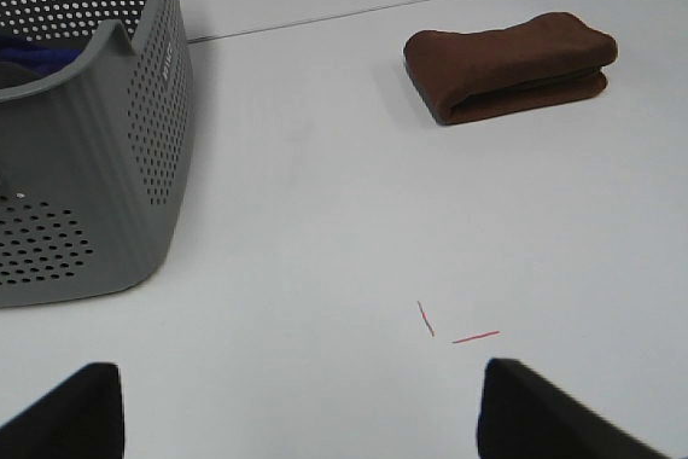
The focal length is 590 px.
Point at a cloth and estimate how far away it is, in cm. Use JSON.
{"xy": [544, 60], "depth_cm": 54.0}
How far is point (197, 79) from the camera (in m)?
0.65
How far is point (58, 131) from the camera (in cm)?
33.4
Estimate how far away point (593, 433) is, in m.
0.09
